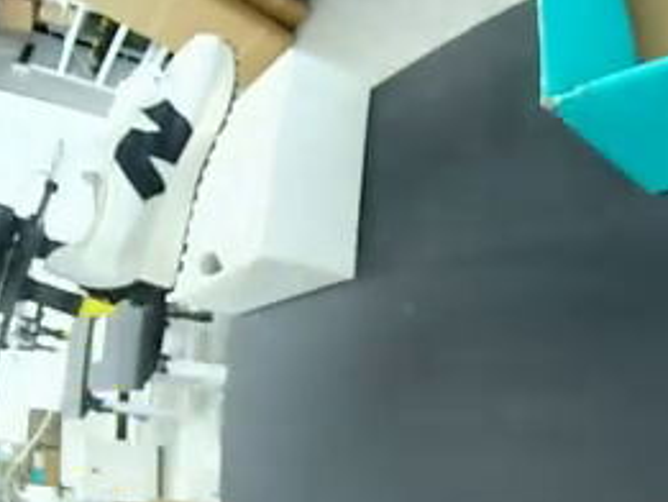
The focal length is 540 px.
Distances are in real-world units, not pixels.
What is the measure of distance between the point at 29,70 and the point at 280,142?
522.0cm

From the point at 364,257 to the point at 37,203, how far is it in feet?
1.353

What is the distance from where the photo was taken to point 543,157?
494mm

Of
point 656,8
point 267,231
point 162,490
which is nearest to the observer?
point 656,8

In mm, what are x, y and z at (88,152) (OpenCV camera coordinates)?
(-228, -95, 458)

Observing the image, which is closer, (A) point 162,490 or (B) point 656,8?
(B) point 656,8

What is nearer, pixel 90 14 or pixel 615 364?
pixel 615 364

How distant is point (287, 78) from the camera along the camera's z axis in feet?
2.322

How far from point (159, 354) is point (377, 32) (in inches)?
70.18

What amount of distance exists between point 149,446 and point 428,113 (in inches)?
147.87

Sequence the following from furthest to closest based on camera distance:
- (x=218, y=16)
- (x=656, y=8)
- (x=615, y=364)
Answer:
(x=218, y=16) > (x=656, y=8) > (x=615, y=364)

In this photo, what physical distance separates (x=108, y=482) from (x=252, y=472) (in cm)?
329.2

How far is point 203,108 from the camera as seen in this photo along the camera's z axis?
1.596 feet

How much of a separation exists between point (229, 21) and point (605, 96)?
3464 mm

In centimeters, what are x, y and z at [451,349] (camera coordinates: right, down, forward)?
(11.8, 9.9, 53.0)

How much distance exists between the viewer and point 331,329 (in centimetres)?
72.6

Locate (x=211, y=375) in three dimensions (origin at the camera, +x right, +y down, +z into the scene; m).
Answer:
(-0.449, 0.428, 1.875)

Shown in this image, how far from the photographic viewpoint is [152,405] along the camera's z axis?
146.43 inches

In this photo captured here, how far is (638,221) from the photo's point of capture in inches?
15.39

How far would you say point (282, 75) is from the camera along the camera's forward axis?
73.4 centimetres

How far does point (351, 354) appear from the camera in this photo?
26.52 inches

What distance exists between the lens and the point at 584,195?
17.46 inches

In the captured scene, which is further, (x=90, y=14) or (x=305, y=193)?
(x=90, y=14)
